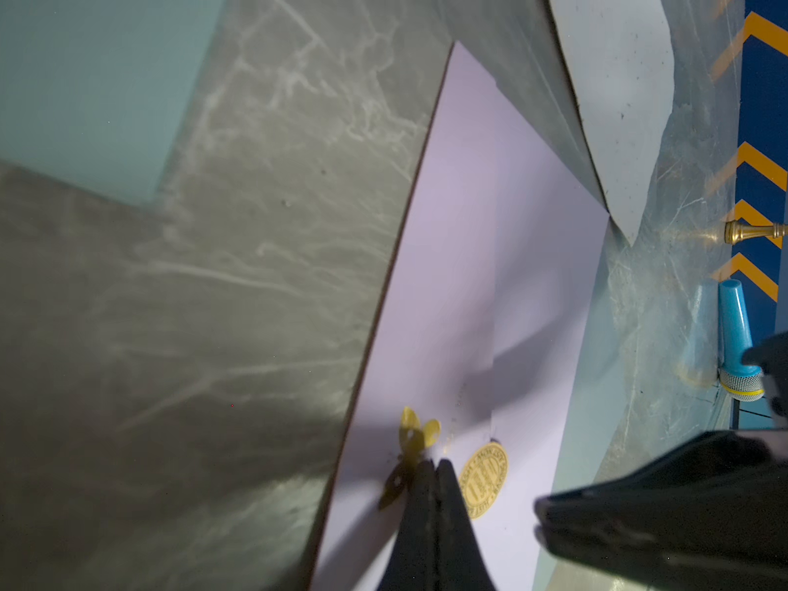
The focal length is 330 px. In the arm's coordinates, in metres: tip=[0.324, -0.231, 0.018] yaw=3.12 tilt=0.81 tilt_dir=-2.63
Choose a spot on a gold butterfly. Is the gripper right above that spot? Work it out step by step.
Gold butterfly: at (413, 434)
Where the gripper would land: (427, 470)
Gap right in the picture ≈ -0.006 m
Gap up in the picture ≈ 0.013 m
Picture right, in the arm's axes = (cos(yaw), sin(yaw)) = (cos(3.12), sin(3.12)) = (-1.000, 0.022)
Picture up, in the arm's axes = (-sin(yaw), cos(yaw)) = (-0.022, -1.000)
Move = gap right * picture right + gap up * picture up = -0.006 * (-1.000, 0.022) + 0.013 * (-0.022, -1.000) = (0.006, -0.013) m
New position = tip + move = (0.324, -0.231) + (0.006, -0.013) = (0.330, -0.244) m
Distance to move = sqrt(0.006^2 + (-0.013)^2) = 0.014 m
Lined up (within 0.02 m)? 0.014 < 0.02, so yes
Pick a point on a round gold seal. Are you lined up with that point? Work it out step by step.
Round gold seal: at (482, 481)
Where the gripper would land: (427, 470)
Gap right in the picture ≈ 0.025 m
Gap up in the picture ≈ -0.015 m
Picture right, in the arm's axes = (cos(yaw), sin(yaw)) = (cos(3.12), sin(3.12)) = (-1.000, 0.022)
Picture up, in the arm's axes = (-sin(yaw), cos(yaw)) = (-0.022, -1.000)
Move = gap right * picture right + gap up * picture up = 0.025 * (-1.000, 0.022) + (-0.015) * (-0.022, -1.000) = (-0.025, 0.016) m
New position = tip + move = (0.324, -0.231) + (-0.025, 0.016) = (0.299, -0.215) m
Distance to move = sqrt((-0.025)^2 + 0.016^2) = 0.030 m
Lined up (within 0.02 m)? 0.030 >= 0.02, so no
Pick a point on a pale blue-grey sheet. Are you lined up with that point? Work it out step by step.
Pale blue-grey sheet: at (584, 369)
Where the gripper would land: (427, 470)
Gap right in the picture ≈ 0.104 m
Gap up in the picture ≈ 0.006 m
Picture right, in the arm's axes = (cos(yaw), sin(yaw)) = (cos(3.12), sin(3.12)) = (-1.000, 0.022)
Picture up, in the arm's axes = (-sin(yaw), cos(yaw)) = (-0.022, -1.000)
Move = gap right * picture right + gap up * picture up = 0.104 * (-1.000, 0.022) + 0.006 * (-0.022, -1.000) = (-0.104, -0.004) m
New position = tip + move = (0.324, -0.231) + (-0.104, -0.004) = (0.220, -0.235) m
Distance to move = sqrt((-0.104)^2 + (-0.004)^2) = 0.104 m
Lined up (within 0.02 m)? 0.104 >= 0.02, so no
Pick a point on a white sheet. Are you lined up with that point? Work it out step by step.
White sheet: at (625, 102)
Where the gripper would land: (427, 470)
Gap right in the picture ≈ 0.142 m
Gap up in the picture ≈ 0.138 m
Picture right, in the arm's axes = (cos(yaw), sin(yaw)) = (cos(3.12), sin(3.12)) = (-1.000, 0.022)
Picture up, in the arm's axes = (-sin(yaw), cos(yaw)) = (-0.022, -1.000)
Move = gap right * picture right + gap up * picture up = 0.142 * (-1.000, 0.022) + 0.138 * (-0.022, -1.000) = (-0.145, -0.135) m
New position = tip + move = (0.324, -0.231) + (-0.145, -0.135) = (0.179, -0.366) m
Distance to move = sqrt((-0.145)^2 + (-0.135)^2) = 0.198 m
Lined up (within 0.02 m)? 0.198 >= 0.02, so no
